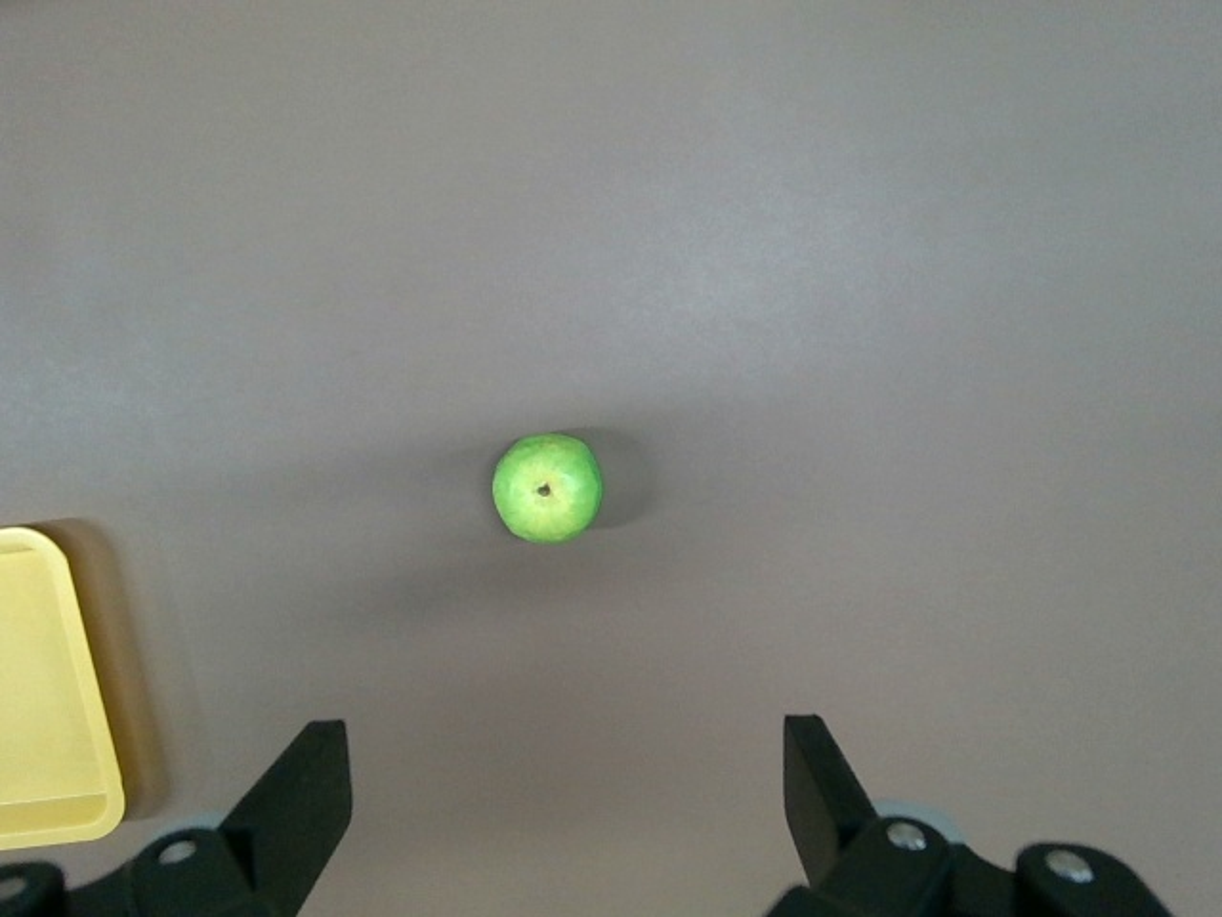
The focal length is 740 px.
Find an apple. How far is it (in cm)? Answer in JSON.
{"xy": [548, 478], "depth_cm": 50.2}
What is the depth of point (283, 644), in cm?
59.8
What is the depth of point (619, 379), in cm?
55.4
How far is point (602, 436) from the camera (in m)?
0.56
